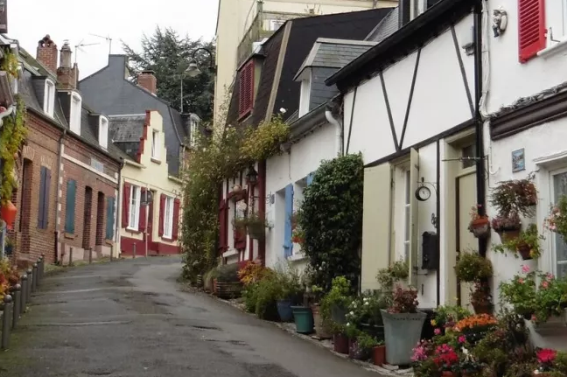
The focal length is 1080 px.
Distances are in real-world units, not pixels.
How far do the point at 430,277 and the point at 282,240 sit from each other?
23.3 feet

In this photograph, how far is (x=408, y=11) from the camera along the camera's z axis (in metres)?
14.4

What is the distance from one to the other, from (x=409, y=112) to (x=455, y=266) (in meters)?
2.73

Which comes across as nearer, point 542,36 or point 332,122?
point 542,36

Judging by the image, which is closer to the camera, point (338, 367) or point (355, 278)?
point (338, 367)

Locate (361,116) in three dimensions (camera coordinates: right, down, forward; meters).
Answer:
(1.12, -1.02, 15.29)

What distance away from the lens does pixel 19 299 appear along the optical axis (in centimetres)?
1545

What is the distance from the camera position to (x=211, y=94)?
49.5 metres

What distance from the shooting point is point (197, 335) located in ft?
45.2

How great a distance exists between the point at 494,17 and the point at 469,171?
186cm

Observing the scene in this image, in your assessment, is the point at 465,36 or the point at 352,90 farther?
the point at 352,90

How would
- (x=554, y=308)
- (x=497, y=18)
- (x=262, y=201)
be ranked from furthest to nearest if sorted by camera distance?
(x=262, y=201), (x=497, y=18), (x=554, y=308)

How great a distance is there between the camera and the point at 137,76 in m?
46.6

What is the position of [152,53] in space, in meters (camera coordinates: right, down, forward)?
(-6.06, -6.29, 50.69)

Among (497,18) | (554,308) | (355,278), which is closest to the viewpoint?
(554,308)

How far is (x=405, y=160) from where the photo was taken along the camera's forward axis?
13.6 metres

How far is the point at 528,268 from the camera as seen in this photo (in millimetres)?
9962

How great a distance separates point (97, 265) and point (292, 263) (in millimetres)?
15457

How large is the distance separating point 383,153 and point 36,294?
9.08 meters

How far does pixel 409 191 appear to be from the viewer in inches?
516

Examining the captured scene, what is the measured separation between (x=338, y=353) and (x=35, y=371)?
423 centimetres

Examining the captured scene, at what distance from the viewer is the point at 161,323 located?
49.3 feet

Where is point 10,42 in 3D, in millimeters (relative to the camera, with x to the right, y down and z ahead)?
(-5324, -2874, 21515)
